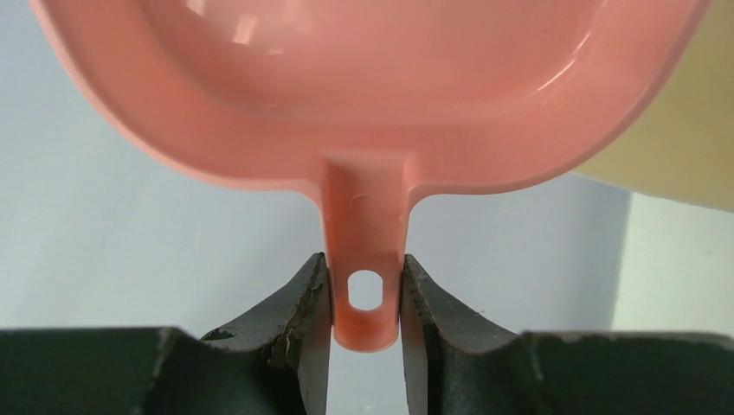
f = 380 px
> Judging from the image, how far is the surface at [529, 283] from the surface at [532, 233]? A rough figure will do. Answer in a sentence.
The direct distance between the surface at [529, 283] and the surface at [532, 233] works out to 6 centimetres.
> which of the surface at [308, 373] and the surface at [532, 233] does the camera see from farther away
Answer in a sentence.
Checking the surface at [308, 373] against the surface at [532, 233], the farther from the camera turns out to be the surface at [532, 233].
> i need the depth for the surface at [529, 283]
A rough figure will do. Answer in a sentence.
The camera sees the surface at [529, 283] at a depth of 46 centimetres.
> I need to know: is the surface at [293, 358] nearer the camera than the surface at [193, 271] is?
Yes
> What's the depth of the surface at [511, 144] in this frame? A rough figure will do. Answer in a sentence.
The distance from the camera to the surface at [511, 144] comes out to 11 centimetres.
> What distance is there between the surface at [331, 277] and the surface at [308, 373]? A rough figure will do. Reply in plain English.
Straight-line distance, the surface at [331, 277] to the surface at [308, 373]: 4 centimetres.
